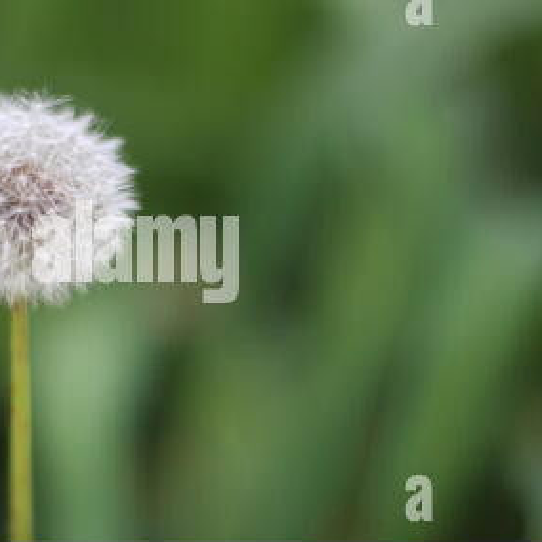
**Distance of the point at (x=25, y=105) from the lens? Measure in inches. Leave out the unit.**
14.6

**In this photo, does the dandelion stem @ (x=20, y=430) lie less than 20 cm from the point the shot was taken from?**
no

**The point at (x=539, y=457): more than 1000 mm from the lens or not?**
no

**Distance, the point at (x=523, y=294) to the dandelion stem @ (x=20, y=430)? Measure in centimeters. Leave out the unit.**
19.8

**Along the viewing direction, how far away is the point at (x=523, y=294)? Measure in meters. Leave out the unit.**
0.458

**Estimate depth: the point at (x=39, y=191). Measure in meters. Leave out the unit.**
0.340

